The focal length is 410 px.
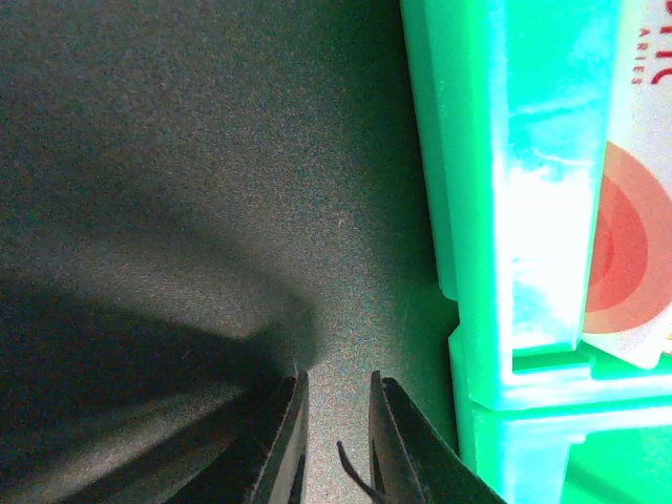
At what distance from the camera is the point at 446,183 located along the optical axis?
0.254ft

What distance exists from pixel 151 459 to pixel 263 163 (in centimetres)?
5.7

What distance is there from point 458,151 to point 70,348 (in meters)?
0.07

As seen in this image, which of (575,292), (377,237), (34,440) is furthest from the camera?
(377,237)

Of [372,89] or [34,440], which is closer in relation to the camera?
[34,440]

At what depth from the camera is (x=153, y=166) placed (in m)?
0.06

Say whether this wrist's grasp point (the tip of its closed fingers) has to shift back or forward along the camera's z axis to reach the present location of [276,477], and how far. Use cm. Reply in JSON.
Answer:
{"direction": "back", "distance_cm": 3.9}

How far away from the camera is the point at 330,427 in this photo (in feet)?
0.36

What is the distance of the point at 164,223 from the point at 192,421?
3.9 cm

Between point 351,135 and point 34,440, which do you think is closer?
point 34,440

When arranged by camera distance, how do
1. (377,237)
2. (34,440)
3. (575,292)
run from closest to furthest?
(34,440) → (575,292) → (377,237)

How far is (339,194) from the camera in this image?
9.1 centimetres

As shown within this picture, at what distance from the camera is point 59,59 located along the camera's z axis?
0.05 metres

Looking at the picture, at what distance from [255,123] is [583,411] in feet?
0.33

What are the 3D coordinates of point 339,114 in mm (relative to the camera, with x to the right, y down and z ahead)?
(1, -29, 85)

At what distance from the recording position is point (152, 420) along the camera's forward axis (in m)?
0.07

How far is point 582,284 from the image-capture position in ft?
0.27

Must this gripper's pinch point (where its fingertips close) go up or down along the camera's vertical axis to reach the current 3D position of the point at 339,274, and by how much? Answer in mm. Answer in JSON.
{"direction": "up", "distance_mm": 29}

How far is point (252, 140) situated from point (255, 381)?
4.9 centimetres

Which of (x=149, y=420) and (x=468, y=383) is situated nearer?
(x=149, y=420)

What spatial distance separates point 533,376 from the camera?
0.308 ft

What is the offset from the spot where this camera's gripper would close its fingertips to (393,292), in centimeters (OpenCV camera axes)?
(1.5, -2.3, 1.9)

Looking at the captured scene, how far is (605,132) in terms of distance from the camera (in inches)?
2.58

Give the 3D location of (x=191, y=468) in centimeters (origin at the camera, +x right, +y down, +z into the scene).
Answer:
(-2.8, 4.2, 8.0)

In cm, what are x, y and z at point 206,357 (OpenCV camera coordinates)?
(-2.4, 1.9, 7.6)

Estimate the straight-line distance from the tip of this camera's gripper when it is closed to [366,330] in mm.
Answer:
21

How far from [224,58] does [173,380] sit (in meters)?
0.06
